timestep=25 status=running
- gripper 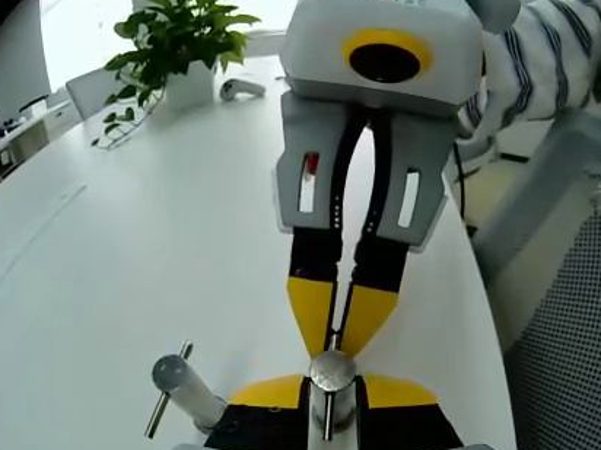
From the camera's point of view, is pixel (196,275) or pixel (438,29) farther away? Pixel (196,275) is farther.
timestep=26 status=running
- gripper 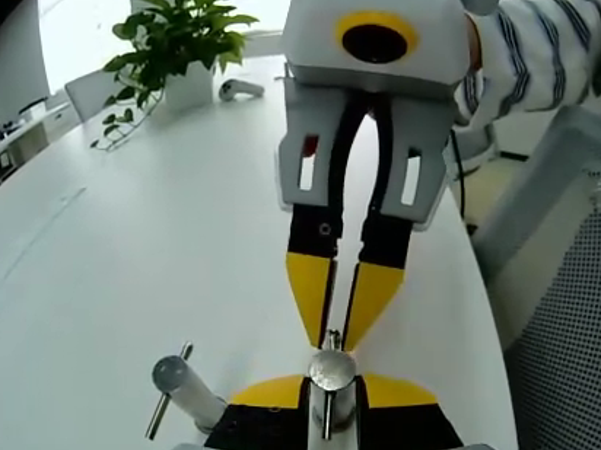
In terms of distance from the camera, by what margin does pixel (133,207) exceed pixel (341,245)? Estimated 3.6 in.
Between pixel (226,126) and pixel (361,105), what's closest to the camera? The closer one is pixel (361,105).
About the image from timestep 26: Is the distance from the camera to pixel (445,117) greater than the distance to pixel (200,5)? No
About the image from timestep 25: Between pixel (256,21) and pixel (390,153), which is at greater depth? Pixel (256,21), by depth.
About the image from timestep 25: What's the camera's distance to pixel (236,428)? Looks like 2.9 in.
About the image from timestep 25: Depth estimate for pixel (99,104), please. Roughly 42.1 in.
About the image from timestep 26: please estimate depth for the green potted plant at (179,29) Roughly 24.1 in from the viewpoint.
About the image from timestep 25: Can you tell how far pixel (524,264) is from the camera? 8.6 in from the camera.
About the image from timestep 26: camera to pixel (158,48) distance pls Maybe 24.5 in.
